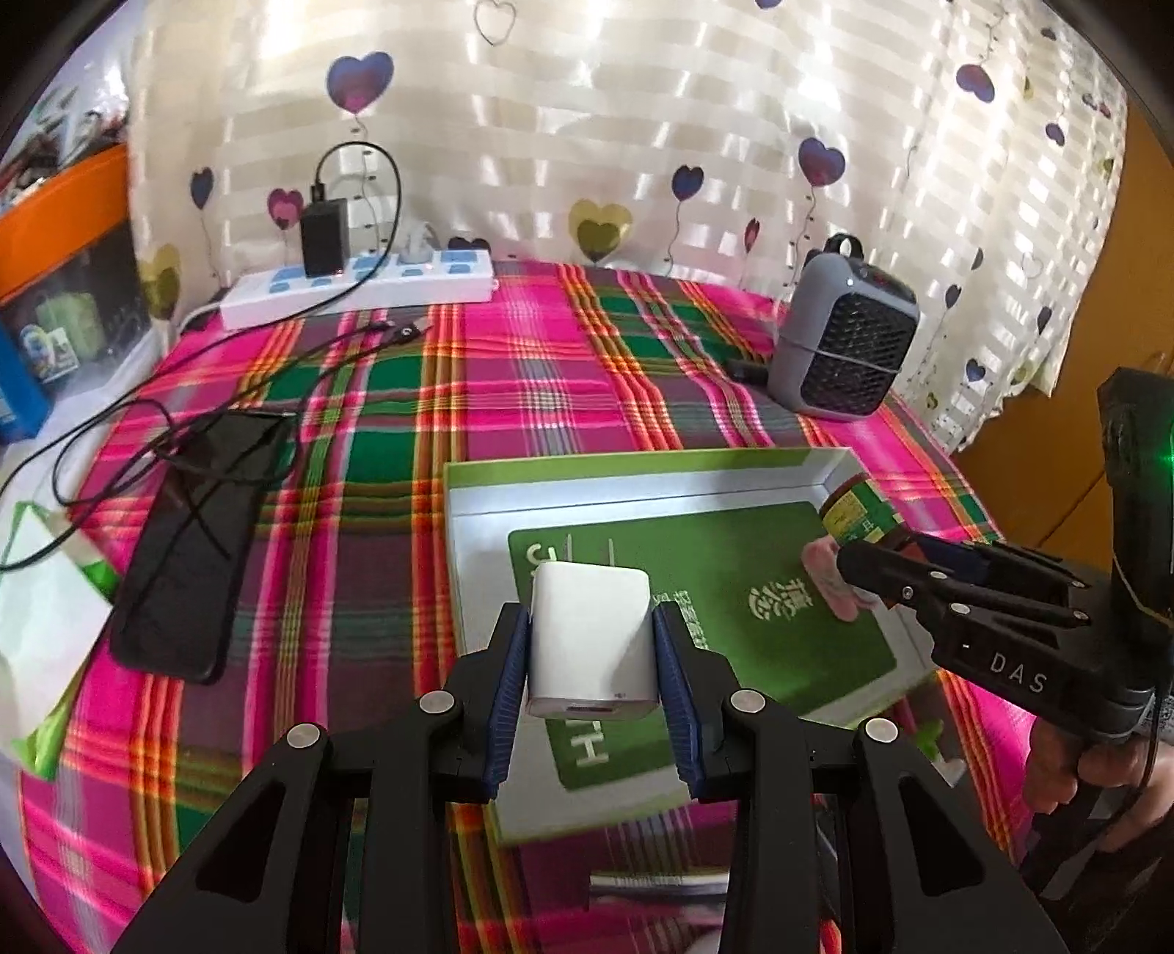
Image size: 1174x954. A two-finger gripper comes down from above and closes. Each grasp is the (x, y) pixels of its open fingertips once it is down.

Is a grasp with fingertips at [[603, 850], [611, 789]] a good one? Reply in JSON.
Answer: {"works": false, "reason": "misses"}

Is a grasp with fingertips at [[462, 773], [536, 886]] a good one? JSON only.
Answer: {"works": true}

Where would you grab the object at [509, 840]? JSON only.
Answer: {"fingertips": [[510, 877], [540, 792]]}

